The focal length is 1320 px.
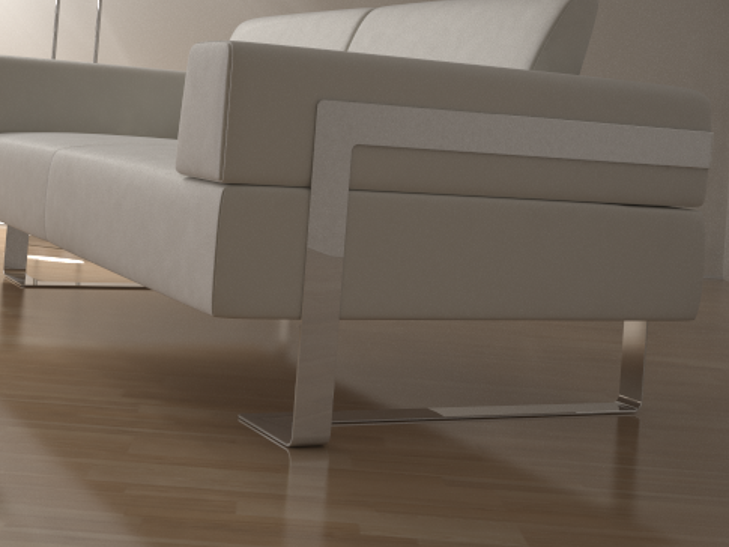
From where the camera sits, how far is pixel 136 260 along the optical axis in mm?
2120

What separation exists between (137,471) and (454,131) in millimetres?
684

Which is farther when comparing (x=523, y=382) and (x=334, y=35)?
(x=334, y=35)

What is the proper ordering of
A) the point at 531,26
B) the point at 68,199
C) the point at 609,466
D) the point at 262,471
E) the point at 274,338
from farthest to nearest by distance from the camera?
the point at 274,338, the point at 68,199, the point at 531,26, the point at 609,466, the point at 262,471

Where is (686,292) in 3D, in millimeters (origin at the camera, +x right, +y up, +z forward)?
(535, -26, 2262)

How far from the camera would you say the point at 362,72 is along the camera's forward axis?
6.28 ft

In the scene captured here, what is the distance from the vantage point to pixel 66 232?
2.47 m

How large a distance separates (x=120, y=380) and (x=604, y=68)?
3070 mm

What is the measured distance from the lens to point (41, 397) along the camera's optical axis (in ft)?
6.96

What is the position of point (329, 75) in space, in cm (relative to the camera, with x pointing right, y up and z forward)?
(-5, 29, 189)

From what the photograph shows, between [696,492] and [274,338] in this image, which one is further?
[274,338]

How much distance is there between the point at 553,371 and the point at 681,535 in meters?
1.07

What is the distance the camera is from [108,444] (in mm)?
1879

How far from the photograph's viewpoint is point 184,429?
2004mm

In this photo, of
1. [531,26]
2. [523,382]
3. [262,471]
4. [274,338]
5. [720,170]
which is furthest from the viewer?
[720,170]

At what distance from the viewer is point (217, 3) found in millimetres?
4781

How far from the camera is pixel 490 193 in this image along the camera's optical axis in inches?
80.8

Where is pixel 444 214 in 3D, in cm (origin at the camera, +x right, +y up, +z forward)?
(12, 9, 201)

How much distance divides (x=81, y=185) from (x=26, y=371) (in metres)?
0.35

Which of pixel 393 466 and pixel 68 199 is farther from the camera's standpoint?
pixel 68 199

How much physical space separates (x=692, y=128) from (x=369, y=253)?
25.2 inches

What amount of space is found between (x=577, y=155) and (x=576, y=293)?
0.72 feet

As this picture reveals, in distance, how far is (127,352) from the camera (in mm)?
2564
